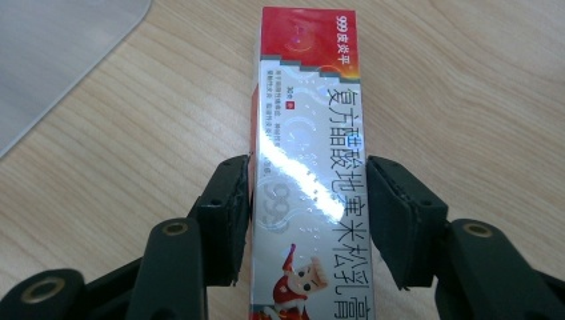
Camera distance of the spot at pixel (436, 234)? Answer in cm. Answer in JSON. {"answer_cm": 7}
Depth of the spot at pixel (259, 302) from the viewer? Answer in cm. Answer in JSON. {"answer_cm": 8}
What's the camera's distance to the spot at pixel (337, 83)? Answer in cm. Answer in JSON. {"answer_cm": 10}
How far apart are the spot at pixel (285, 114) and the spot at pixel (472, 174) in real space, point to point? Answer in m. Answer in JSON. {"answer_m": 0.09}
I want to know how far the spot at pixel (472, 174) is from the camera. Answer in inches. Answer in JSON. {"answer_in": 5}
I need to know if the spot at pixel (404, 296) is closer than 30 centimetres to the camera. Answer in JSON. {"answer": true}
